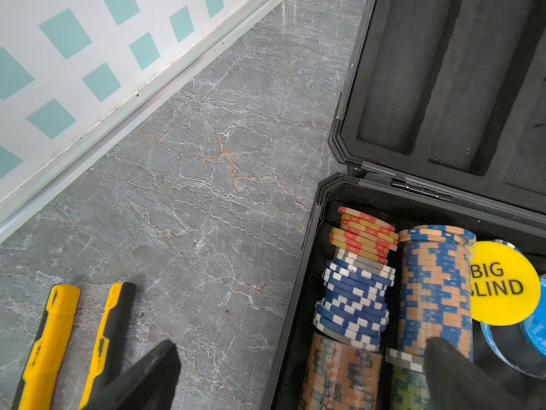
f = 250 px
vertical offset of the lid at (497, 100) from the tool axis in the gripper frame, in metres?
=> It's 0.07 m up.
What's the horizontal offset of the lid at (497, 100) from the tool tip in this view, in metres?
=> Probably 0.14 m to the right.
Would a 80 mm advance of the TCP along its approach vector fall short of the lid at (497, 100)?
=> yes
